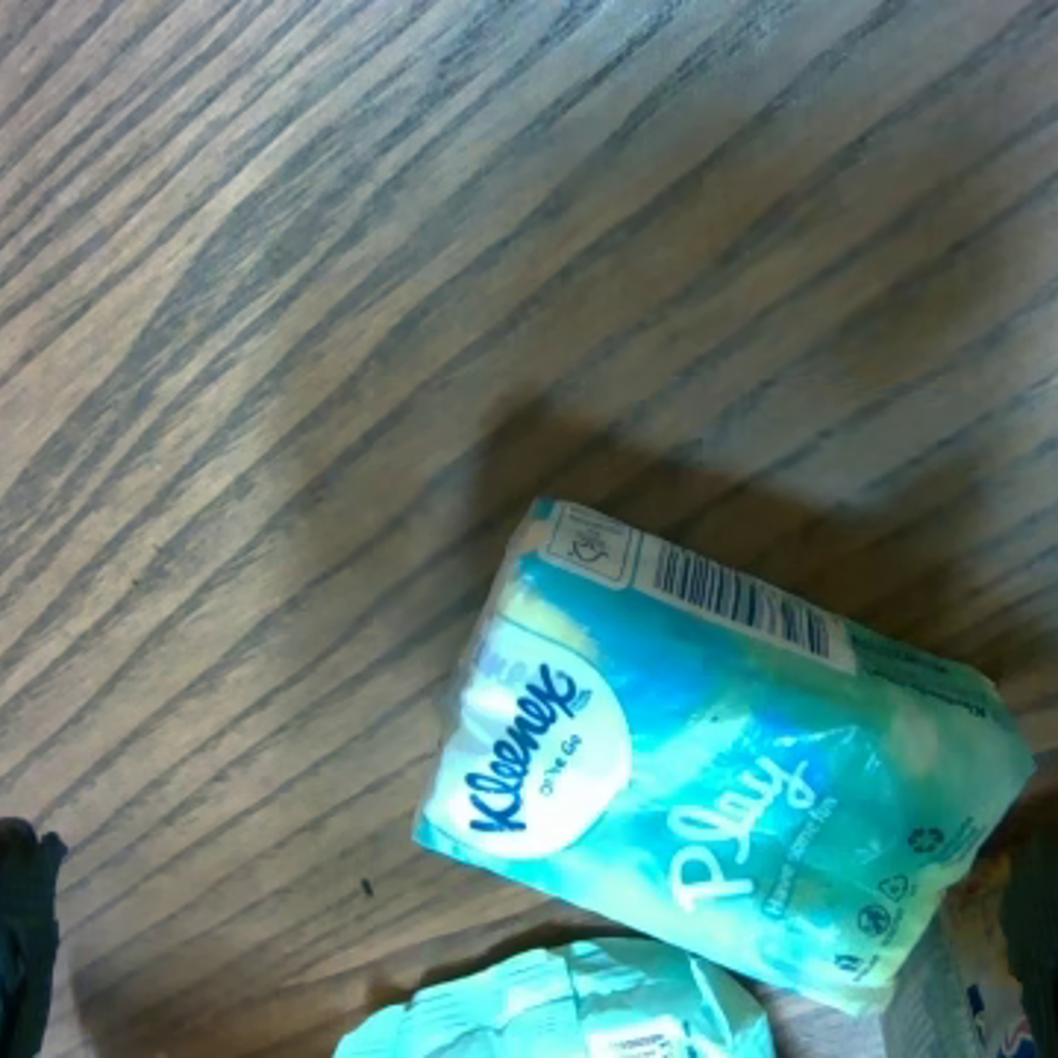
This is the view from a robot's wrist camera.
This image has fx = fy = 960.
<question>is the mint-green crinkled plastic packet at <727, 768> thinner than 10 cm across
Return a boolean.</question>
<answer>True</answer>
